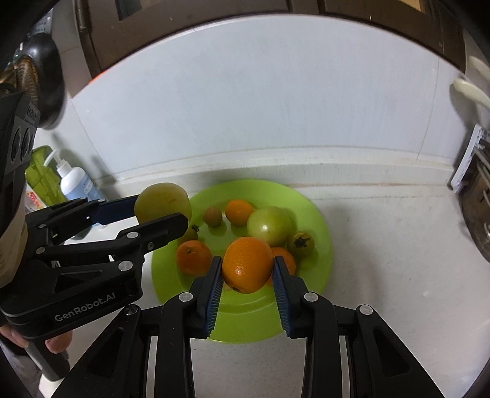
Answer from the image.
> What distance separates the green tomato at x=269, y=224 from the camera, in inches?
7.5 inches.
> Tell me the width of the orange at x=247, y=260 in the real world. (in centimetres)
2.9 centimetres.
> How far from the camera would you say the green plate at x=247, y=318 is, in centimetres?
16.3 centimetres.
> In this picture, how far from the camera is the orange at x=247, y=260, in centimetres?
10.1 centimetres.
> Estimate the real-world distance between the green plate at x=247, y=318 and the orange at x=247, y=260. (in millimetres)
100 millimetres.
